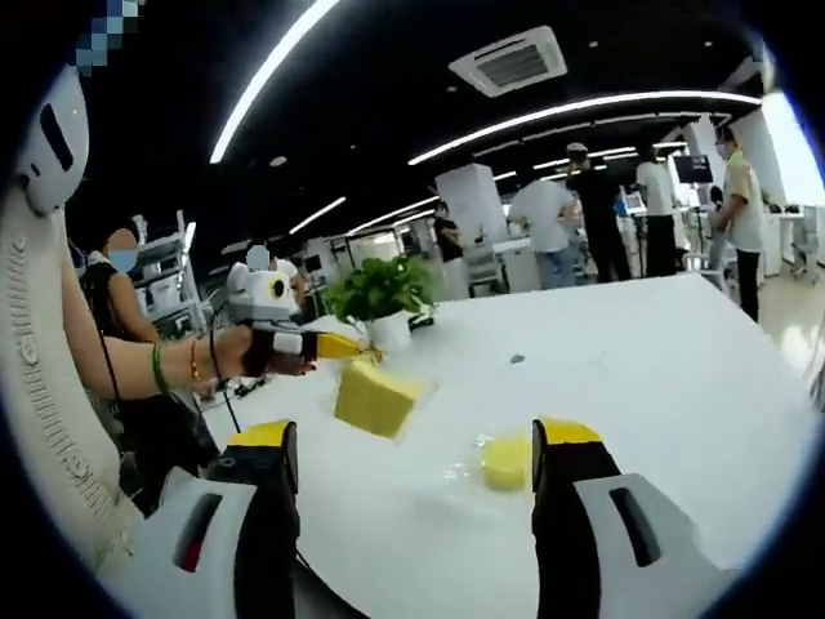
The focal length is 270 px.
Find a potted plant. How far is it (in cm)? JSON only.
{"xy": [377, 295], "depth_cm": 79.5}
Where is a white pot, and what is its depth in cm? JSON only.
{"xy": [388, 332], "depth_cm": 89.1}
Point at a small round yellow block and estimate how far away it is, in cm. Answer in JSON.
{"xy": [505, 457], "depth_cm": 30.1}
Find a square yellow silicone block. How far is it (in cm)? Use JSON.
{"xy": [377, 400], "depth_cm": 28.8}
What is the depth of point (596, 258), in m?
2.406
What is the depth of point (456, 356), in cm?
74.8
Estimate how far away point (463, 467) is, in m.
0.351
